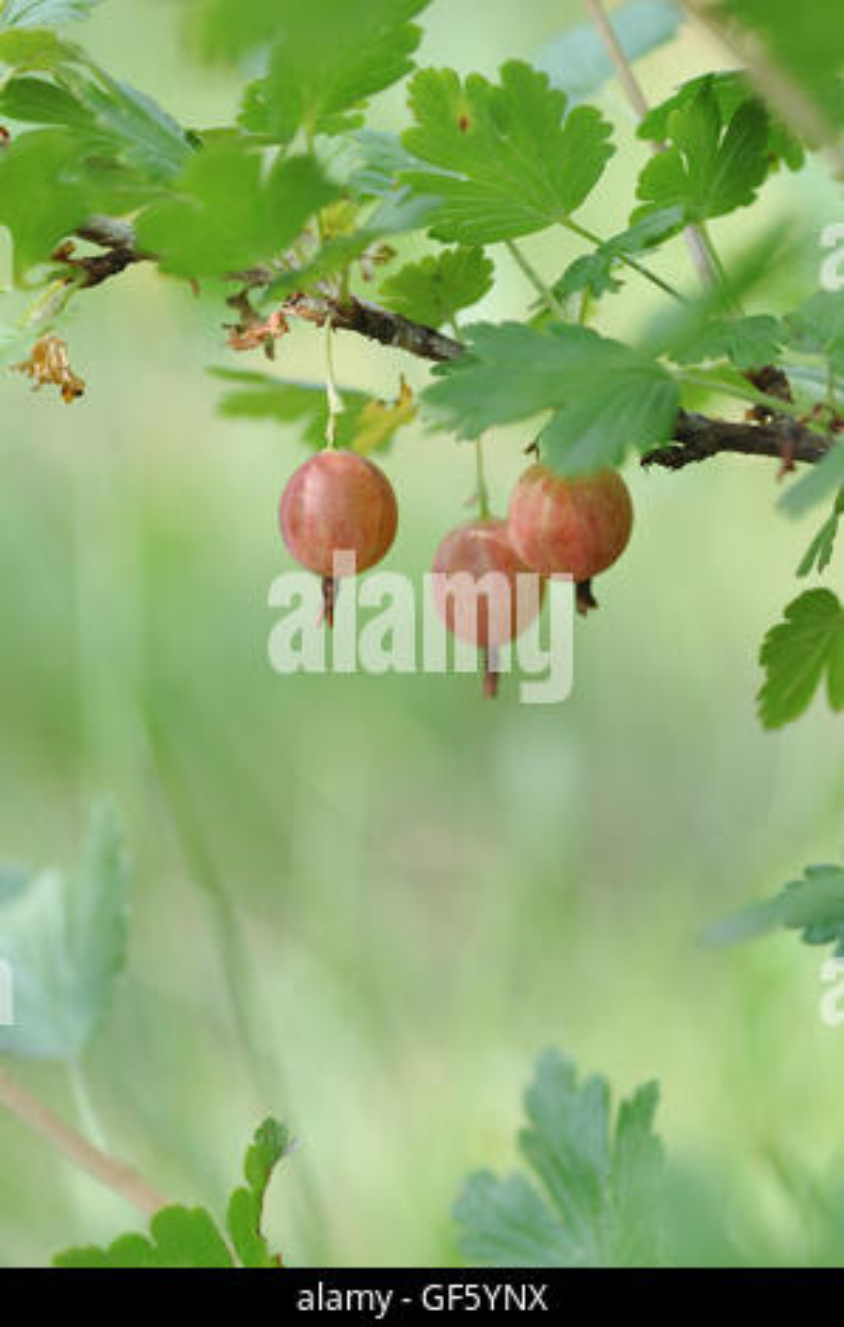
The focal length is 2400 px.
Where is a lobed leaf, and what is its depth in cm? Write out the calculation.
Position in the image: (560, 385)
Endpoints: (436, 374), (676, 410)
Size in the image = √((676 − 436)² + (410 − 374)²) = 243 px
Actual size ≈ 2.6 cm
Depth = focal length × actual size / size in the image = 2400 × 2.6 / 243 = 25.7 cm
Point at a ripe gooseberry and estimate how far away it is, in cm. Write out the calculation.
Position in the image: (484, 591)
Endpoints: (472, 520), (495, 693)
Size in the image = √((495 − 472)² + (693 − 520)²) = 175 px
Actual size ≈ 2.2 cm
Depth = focal length × actual size / size in the image = 2400 × 2.2 / 175 = 30.2 cm
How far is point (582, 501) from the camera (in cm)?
28.4
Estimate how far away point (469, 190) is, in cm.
28.1
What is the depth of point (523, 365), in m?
0.26
